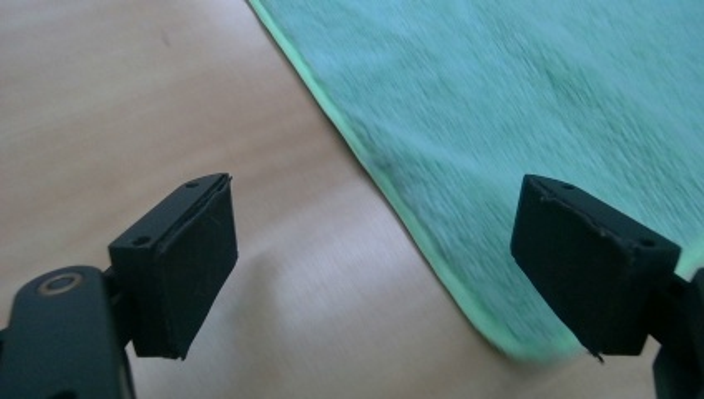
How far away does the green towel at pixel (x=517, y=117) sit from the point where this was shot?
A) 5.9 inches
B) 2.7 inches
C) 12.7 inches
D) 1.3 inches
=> A
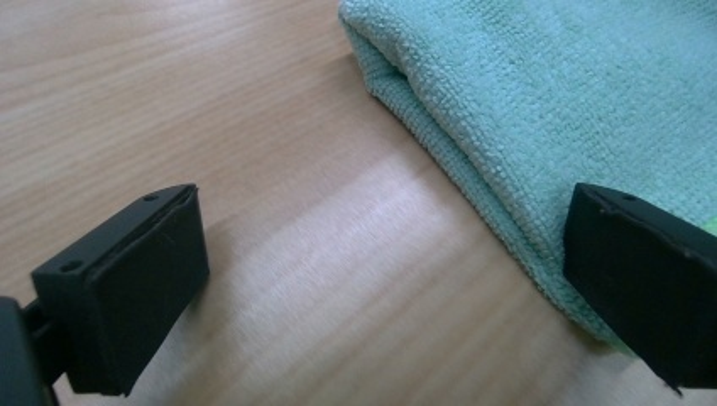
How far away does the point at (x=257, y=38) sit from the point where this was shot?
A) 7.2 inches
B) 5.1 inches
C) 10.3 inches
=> B
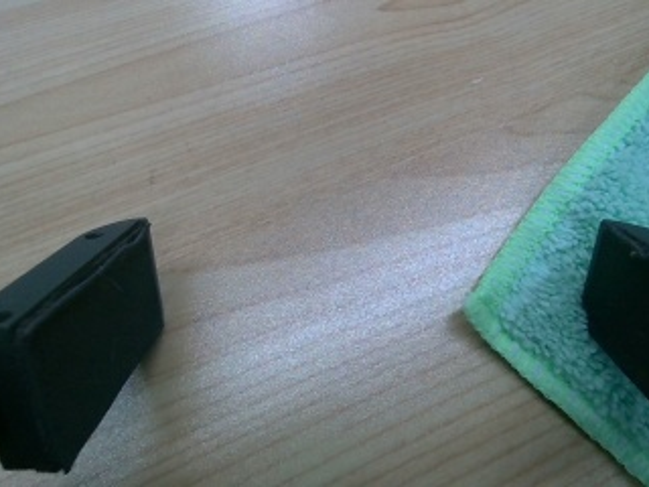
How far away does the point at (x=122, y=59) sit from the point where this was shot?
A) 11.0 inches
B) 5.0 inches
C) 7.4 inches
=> B
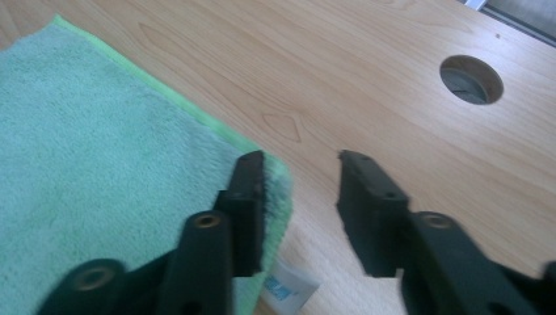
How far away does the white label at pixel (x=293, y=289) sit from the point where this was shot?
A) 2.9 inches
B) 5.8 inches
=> B
